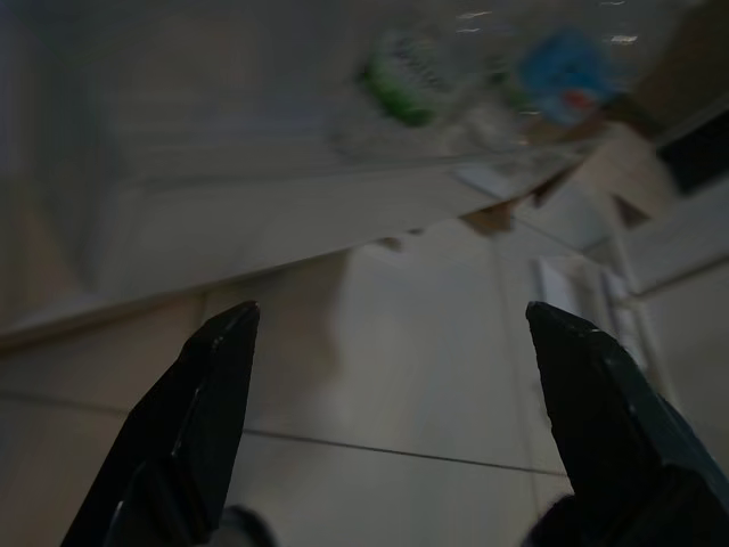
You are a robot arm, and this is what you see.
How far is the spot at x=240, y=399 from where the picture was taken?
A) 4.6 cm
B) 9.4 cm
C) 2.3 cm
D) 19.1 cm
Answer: B
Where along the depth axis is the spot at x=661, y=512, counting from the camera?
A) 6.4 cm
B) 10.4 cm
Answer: A
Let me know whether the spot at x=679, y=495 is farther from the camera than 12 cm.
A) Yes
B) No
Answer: B
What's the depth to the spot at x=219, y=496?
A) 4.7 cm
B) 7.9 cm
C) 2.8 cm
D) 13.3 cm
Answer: B
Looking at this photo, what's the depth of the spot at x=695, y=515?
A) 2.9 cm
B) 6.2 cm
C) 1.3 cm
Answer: B
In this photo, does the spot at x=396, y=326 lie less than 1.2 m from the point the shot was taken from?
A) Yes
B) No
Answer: A
